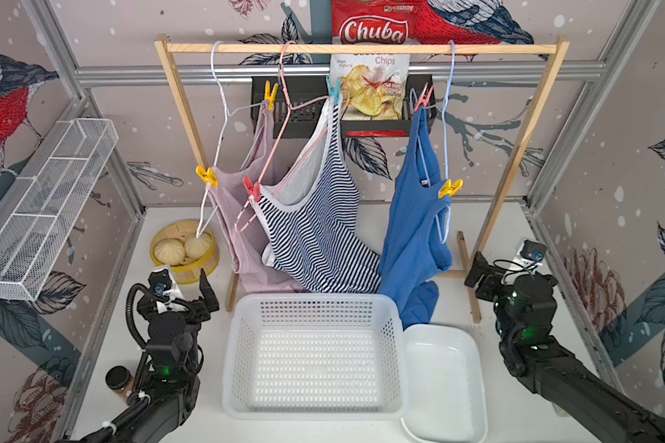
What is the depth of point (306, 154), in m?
0.816
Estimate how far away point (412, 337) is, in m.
0.913
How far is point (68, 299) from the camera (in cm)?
95.3
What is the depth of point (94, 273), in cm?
112.5
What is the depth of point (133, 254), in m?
1.133
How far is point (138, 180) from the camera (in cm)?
120.7
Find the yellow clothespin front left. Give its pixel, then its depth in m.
(211, 178), 0.649 m
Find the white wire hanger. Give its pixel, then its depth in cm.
(200, 226), 64.3 cm
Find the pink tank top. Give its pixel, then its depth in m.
(241, 214), 0.674 m
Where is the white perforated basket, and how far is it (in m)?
(342, 352), 0.937 m
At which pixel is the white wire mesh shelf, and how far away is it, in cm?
(74, 157), 90.1 cm
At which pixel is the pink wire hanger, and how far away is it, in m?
(290, 107), 0.695 m
